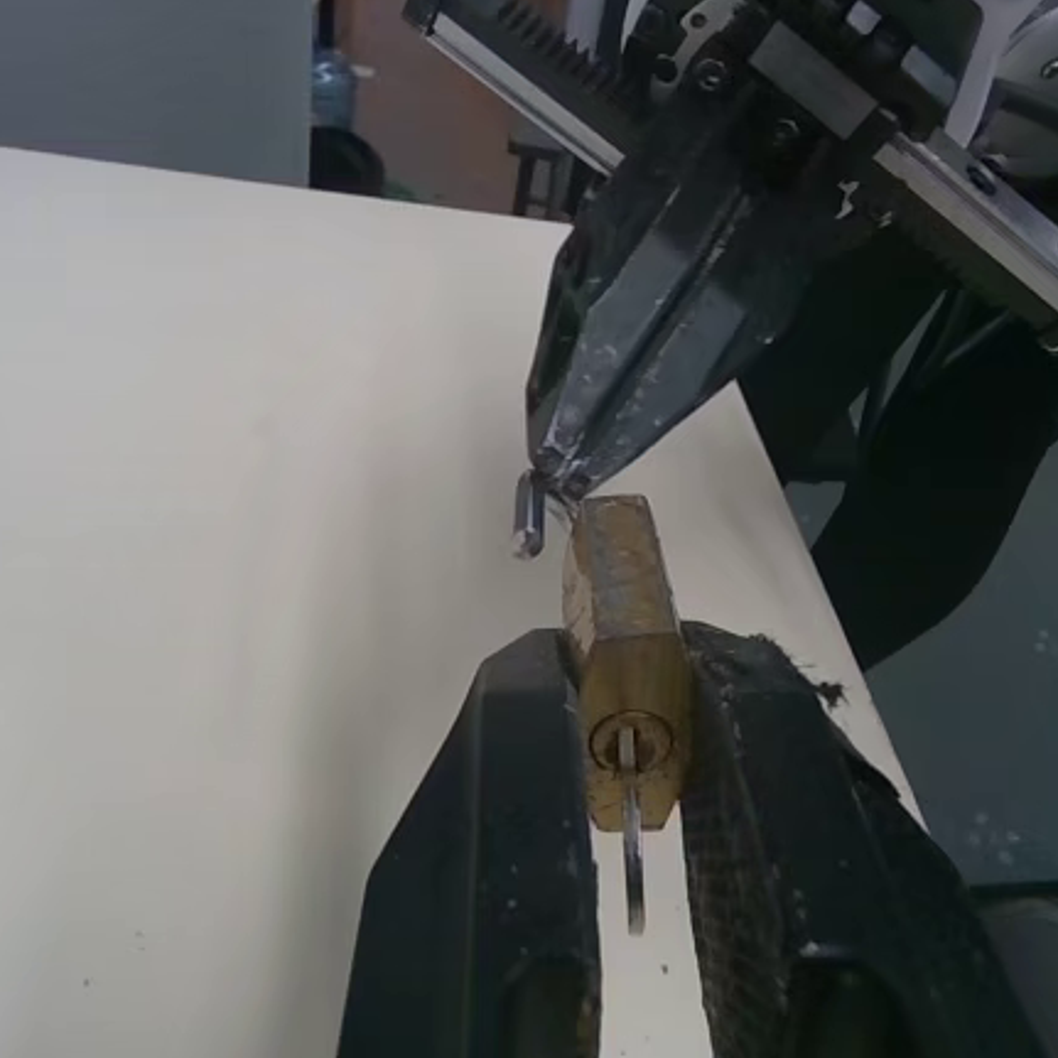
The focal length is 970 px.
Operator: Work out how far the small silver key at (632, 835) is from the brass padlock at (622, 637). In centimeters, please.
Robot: 2.0 cm
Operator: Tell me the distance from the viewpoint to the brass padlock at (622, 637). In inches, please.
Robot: 3.4 in
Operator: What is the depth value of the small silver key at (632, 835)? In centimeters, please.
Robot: 9.1 cm
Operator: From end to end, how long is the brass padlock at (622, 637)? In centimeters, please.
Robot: 3.6 cm
